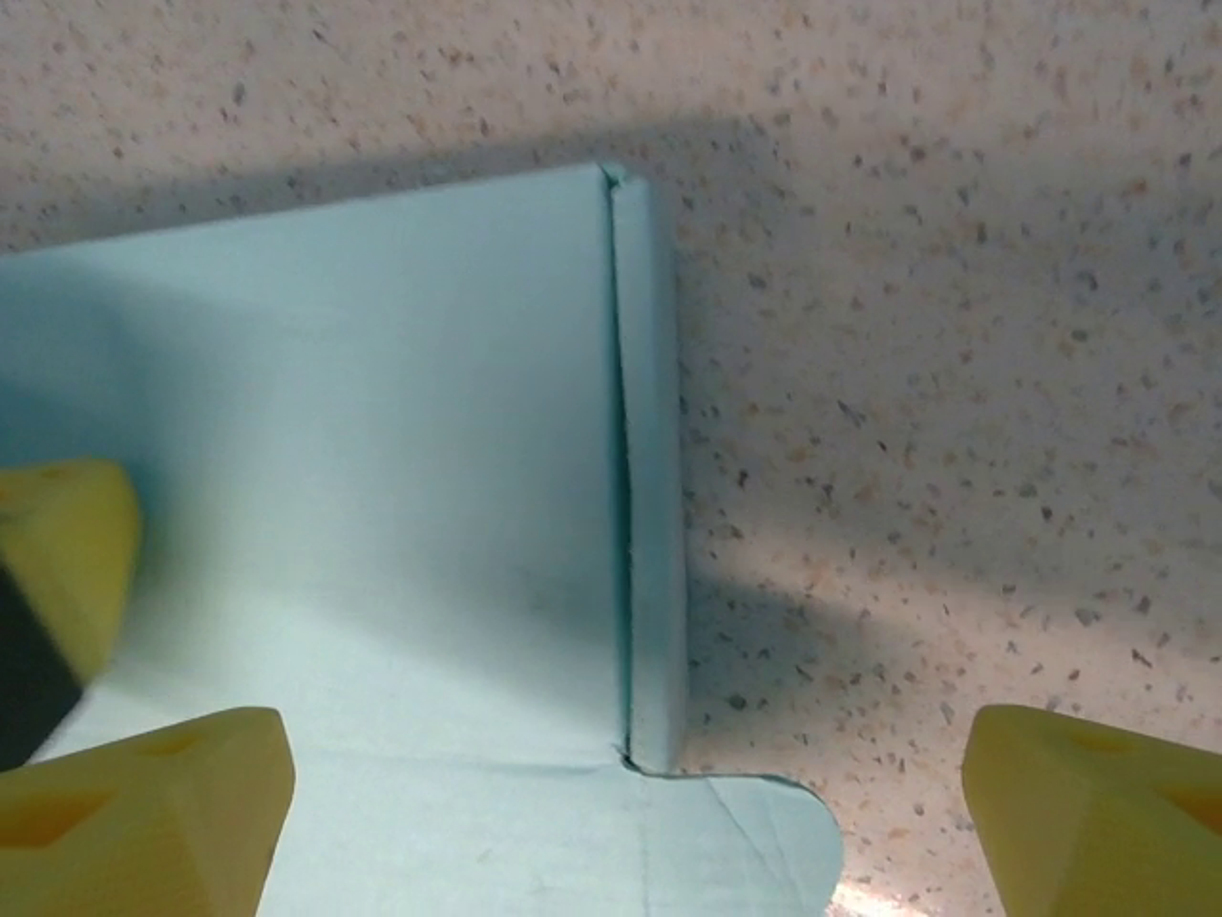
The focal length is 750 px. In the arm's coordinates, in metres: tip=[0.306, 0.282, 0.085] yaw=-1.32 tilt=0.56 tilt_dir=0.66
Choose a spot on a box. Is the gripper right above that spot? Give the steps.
Box: at (344, 440)
Going straight down, the gripper lands at: (678, 673)
Gap right in the picture ≈ -0.060 m
Gap up in the picture ≈ 0.042 m
Picture right, in the arm's axes = (cos(yaw), sin(yaw)) = (cos(-1.32), sin(-1.32)) = (0.248, -0.969)
Picture up, in the arm's axes = (-sin(yaw), cos(yaw)) = (0.969, 0.248)
Move = gap right × picture right + gap up × picture up = -0.060 × (0.248, -0.969) + 0.042 × (0.969, 0.248) = (0.026, 0.069) m
New position = tip + move = (0.306, 0.282) + (0.026, 0.069) = (0.332, 0.351) m
Length of the move = √(0.026² + 0.069²) = 0.074 m
Lined up (within 0.02 m)? 0.074 ≥ 0.02, so no
